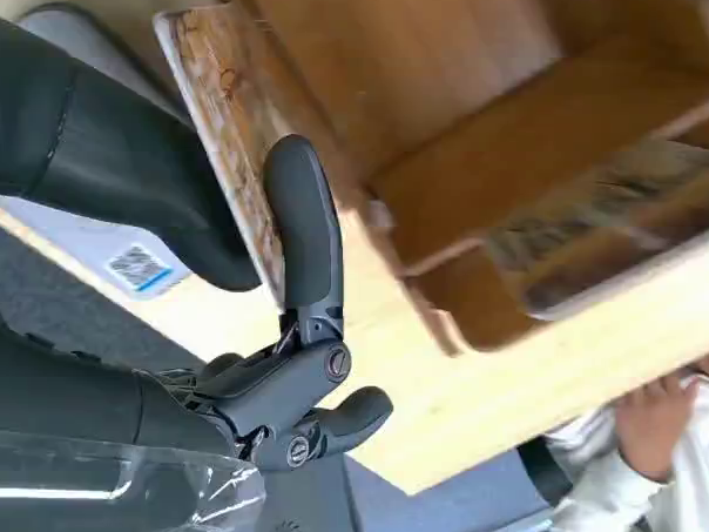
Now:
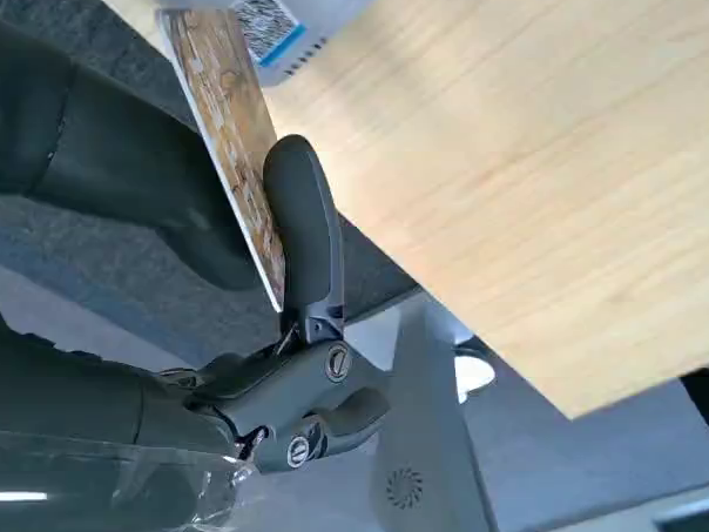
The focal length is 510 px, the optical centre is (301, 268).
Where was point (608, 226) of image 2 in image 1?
[421, 365]
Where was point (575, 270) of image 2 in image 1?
[401, 394]
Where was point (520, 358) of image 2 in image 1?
[366, 456]
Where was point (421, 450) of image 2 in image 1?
[304, 503]
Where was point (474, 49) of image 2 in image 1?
hidden
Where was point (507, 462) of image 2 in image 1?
[388, 499]
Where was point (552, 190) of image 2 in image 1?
[376, 345]
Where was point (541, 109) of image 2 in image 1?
[362, 297]
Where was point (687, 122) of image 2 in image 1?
hidden
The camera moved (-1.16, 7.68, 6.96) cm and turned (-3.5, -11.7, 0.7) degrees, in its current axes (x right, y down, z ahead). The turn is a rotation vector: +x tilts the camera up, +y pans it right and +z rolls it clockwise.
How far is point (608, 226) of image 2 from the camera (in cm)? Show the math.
In image 1: (421, 365)
Lens distortion: small
Without the rotation = (421, 365) rotated by (3.5, 11.7, -0.7) degrees = (537, 337)
Parallax in y = 337 - 226 = 111 px
Pixels from centre = 337 - 268 = 69 px
Depth = (focal length · move down - pixels from centre · move ahead) / parallax = (510 · 7.68 - 69 · 6.96) / 111 = (3916.8 - 480.24) / 111 = 3436.56 / 111 = 31.0 cm
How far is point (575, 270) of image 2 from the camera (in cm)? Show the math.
In image 1: (401, 394)
Lens distortion: small
Without the rotation = (401, 394) rotated by (3.5, 11.7, -0.7) degrees = (515, 366)
Parallax in y = 366 - 270 = 96 px
Pixels from centre = 366 - 268 = 98 px
Depth = (focal length · move down - pixels from centre · move ahead) / parallax = (510 · 7.68 - 98 · 6.96) / 96 = (3916.8 - 682.08) / 96 = 3234.72 / 96 = 33.7 cm
